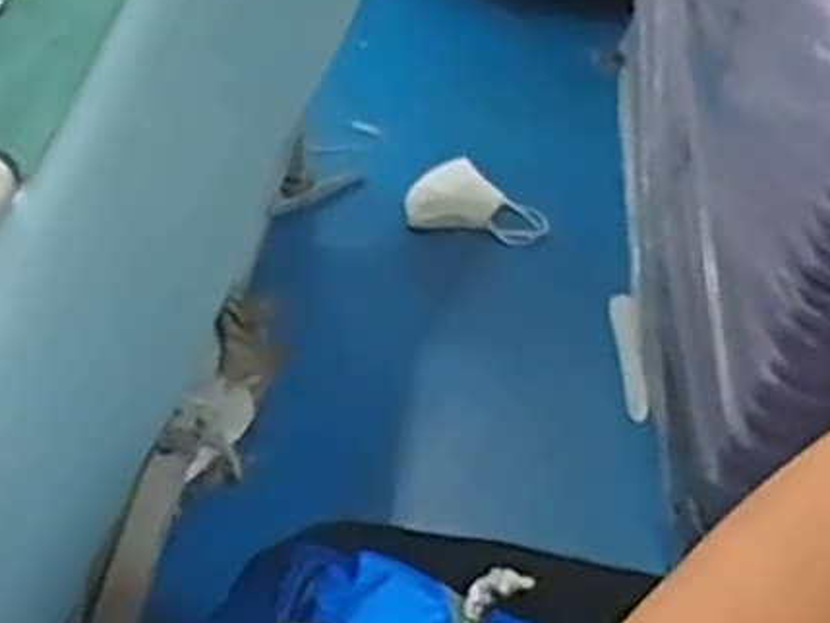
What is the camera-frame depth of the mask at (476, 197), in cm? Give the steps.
Edges: (403, 201), (548, 223)
True span across the line of sight ≈ 17.9 cm
Span in pixels = sqrt((548 - 403)^2 + (223 - 201)^2) = 147 px
Focal length ≈ 1250 px
Depth = focal length * true span / span in pixels = 1250 * 17.9 / 147 = 152.2 cm
